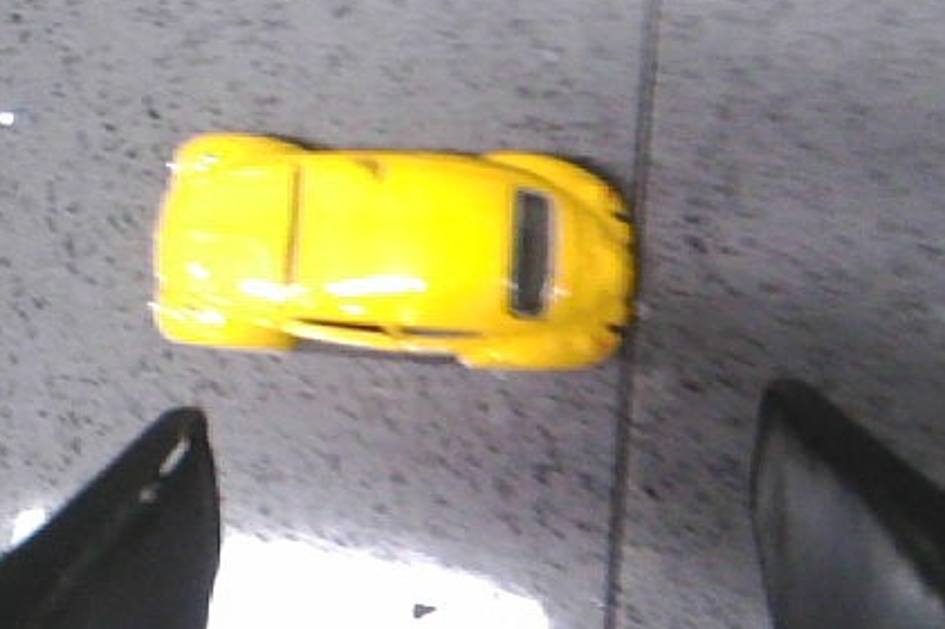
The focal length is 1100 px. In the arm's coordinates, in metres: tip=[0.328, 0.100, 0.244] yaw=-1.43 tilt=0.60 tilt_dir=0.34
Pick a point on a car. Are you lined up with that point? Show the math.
Car: at (490, 259)
Where the gripper would land if lowered vertically: (586, 454)
Error right in the image: about -0.015 m
Error up in the image: about 0.038 m
Image right, in the arm's axes = (cos(yaw), sin(yaw)) = (cos(-1.43), sin(-1.43)) = (0.140, -0.990)
Image up, in the arm's axes = (-sin(yaw), cos(yaw)) = (0.990, 0.140)
Move = error right * image right + error up * image up = -0.015 * (0.140, -0.990) + 0.038 * (0.990, 0.140) = (0.036, 0.020) m
Target = tip + move = (0.328, 0.100) + (0.036, 0.020) = (0.364, 0.120) m
Length of the move = sqrt(0.036^2 + 0.020^2) = 0.041 m
Lined up (within 0.02 m)? 0.041 >= 0.02, so no
